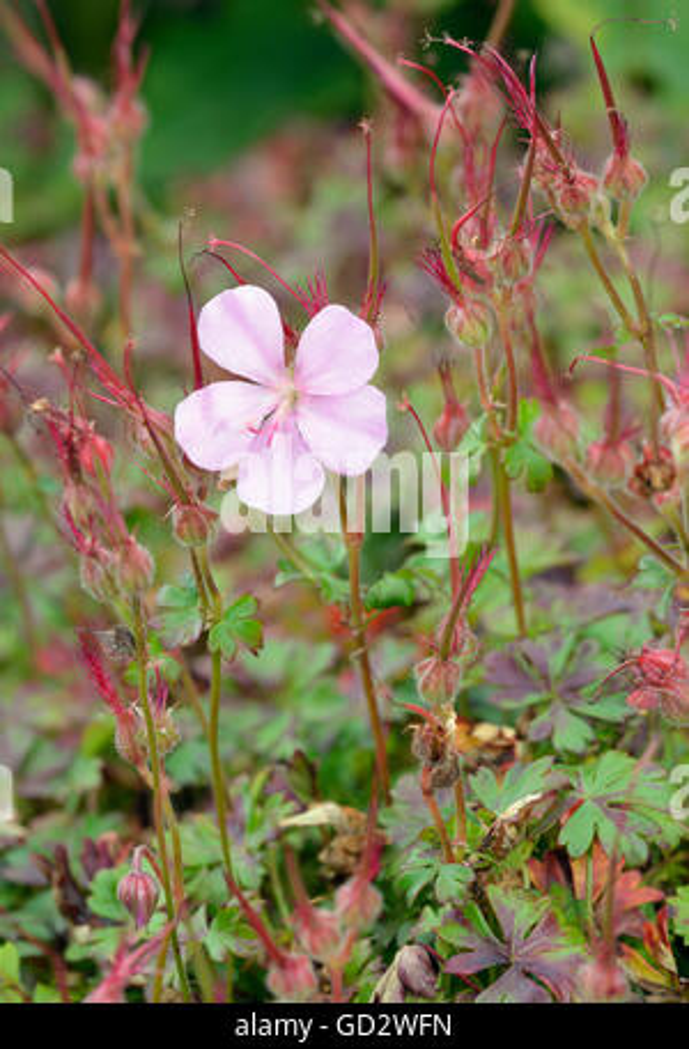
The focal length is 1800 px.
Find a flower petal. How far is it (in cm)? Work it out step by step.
Position in the image: (221, 423)
Endpoints: (182, 448), (272, 391)
Size in the image = sqrt((272 - 182)^2 + (448 - 391)^2) = 107 px
Real size ≈ 1.4 cm
Depth = focal length * real size / size in the image = 1800 * 1.4 / 107 = 23.6 cm
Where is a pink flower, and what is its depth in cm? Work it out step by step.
Position in the image: (283, 400)
Endpoints: (249, 285), (311, 503)
Size in the image = sqrt((311 - 249)^2 + (503 - 285)^2) = 227 px
Real size ≈ 2.9 cm
Depth = focal length * real size / size in the image = 1800 * 2.9 / 227 = 23.0 cm
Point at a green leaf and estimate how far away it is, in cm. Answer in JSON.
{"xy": [180, 614], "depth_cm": 24.1}
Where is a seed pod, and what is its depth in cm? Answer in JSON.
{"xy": [138, 891], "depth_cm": 22.9}
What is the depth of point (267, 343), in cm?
23.4
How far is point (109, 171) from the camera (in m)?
0.321
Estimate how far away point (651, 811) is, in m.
0.243
